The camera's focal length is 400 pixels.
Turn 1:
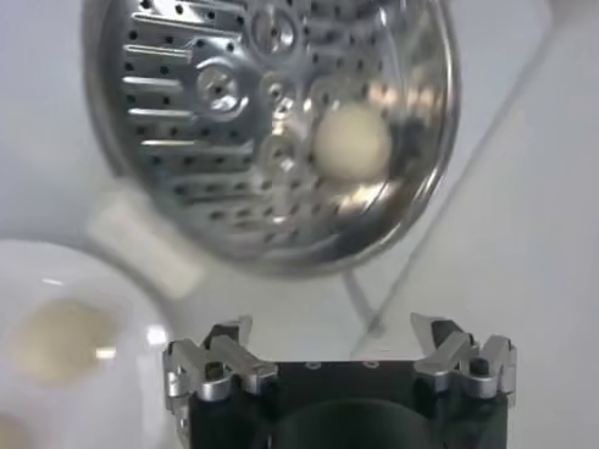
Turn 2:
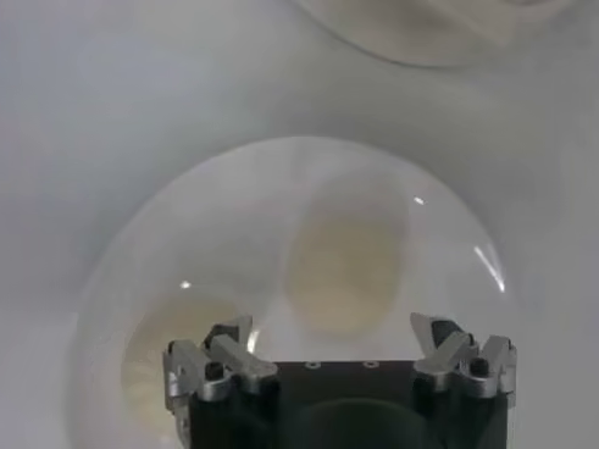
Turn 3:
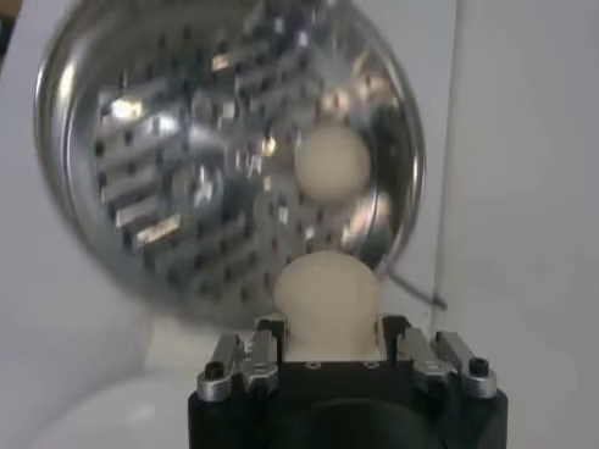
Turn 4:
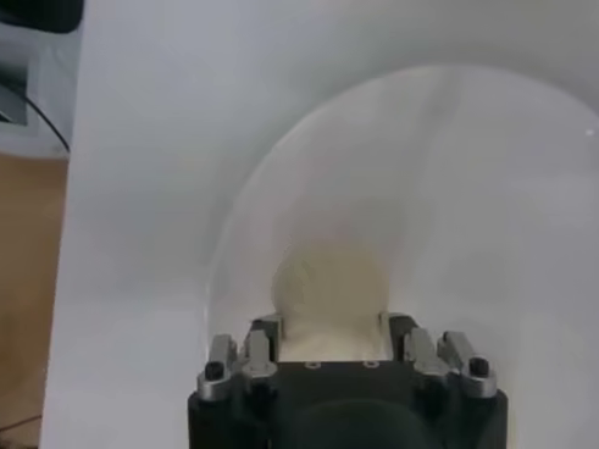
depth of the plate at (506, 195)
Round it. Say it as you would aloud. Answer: twenty-six centimetres
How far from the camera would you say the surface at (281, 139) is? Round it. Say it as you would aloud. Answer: twenty-six centimetres
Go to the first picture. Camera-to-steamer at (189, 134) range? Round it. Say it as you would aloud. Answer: thirty-three centimetres
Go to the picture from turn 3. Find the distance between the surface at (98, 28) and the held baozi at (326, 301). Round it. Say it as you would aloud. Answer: twenty-seven centimetres
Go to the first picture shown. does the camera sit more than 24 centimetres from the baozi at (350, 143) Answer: yes
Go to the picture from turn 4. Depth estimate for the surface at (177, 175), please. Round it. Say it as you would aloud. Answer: twenty-five centimetres
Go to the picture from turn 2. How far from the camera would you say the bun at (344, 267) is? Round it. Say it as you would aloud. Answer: twenty-nine centimetres
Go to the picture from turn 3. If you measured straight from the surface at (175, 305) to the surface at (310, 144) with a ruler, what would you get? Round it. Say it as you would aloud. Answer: eighteen centimetres
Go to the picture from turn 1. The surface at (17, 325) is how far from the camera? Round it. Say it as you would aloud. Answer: forty centimetres
